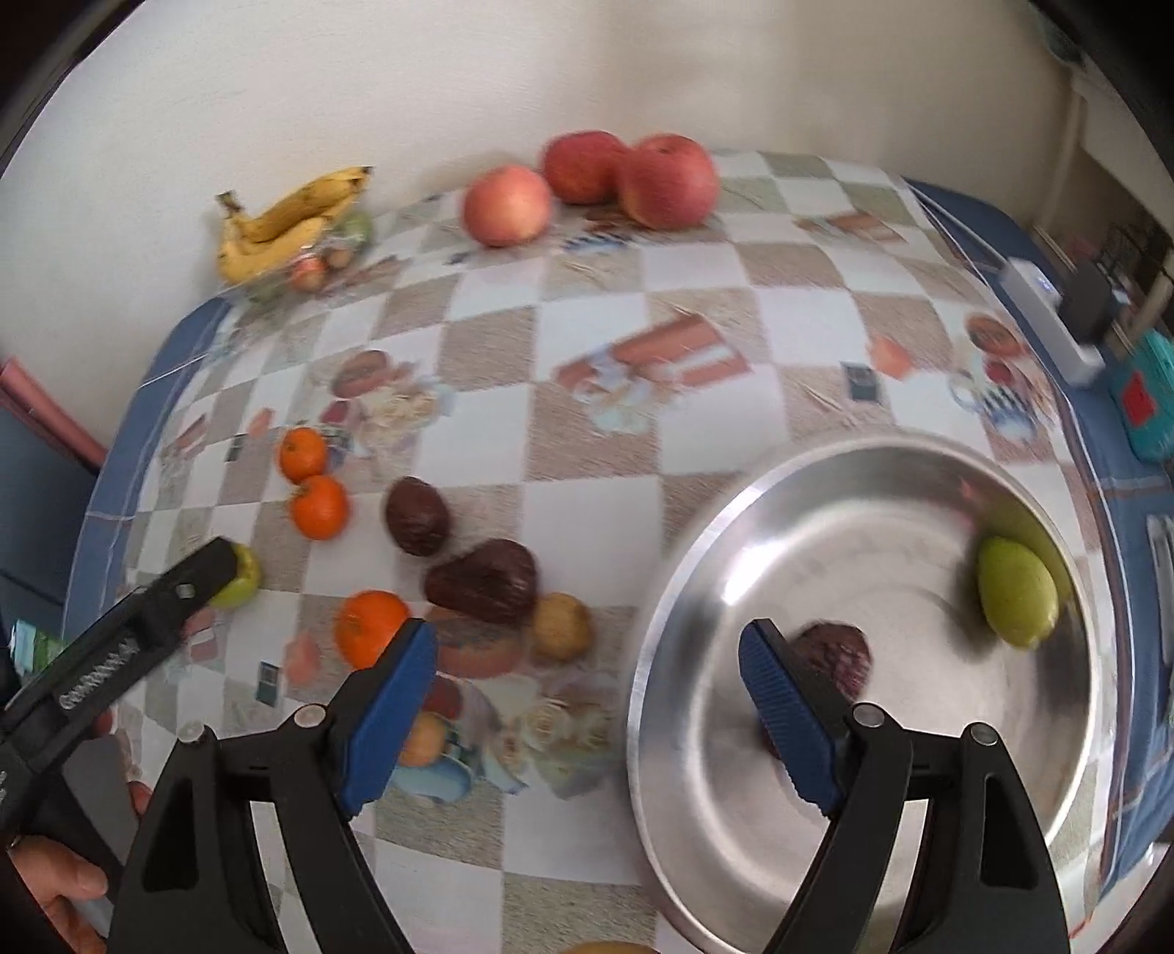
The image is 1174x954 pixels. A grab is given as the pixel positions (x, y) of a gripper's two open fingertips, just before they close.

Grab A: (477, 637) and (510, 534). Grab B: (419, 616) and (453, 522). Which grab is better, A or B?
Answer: A

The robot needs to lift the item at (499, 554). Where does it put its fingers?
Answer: [[486, 649], [537, 533]]

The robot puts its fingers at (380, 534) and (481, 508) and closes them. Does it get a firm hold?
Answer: Yes

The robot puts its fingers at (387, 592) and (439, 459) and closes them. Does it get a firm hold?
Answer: Yes

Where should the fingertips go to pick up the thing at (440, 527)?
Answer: [[394, 571], [461, 484]]

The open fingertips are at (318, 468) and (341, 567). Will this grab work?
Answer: No

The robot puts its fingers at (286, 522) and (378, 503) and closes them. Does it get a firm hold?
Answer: Yes

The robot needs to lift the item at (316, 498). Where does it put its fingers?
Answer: [[305, 558], [354, 472]]

